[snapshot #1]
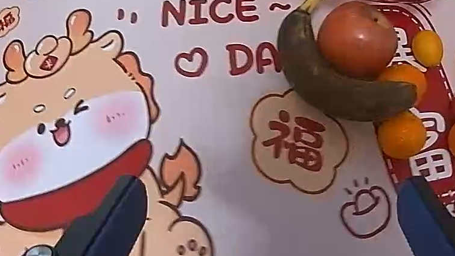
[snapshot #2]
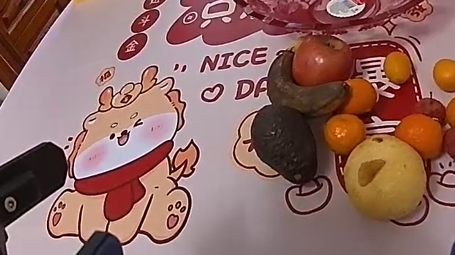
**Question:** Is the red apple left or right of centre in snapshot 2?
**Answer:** right

